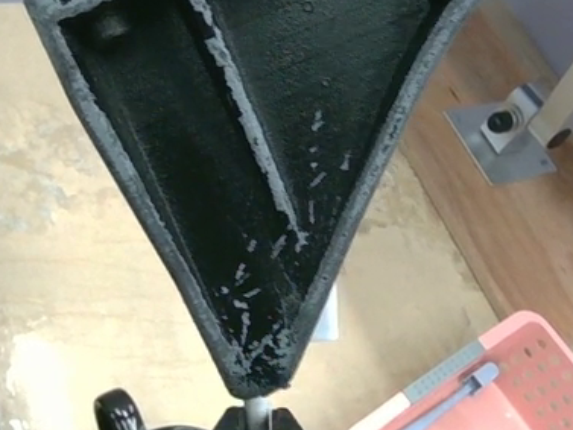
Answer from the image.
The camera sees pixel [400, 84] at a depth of 0.12 m.
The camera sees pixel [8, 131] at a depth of 0.54 m.
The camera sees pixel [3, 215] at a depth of 0.50 m.
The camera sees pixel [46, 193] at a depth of 0.52 m.
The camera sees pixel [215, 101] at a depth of 0.11 m.
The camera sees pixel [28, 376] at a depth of 0.44 m.
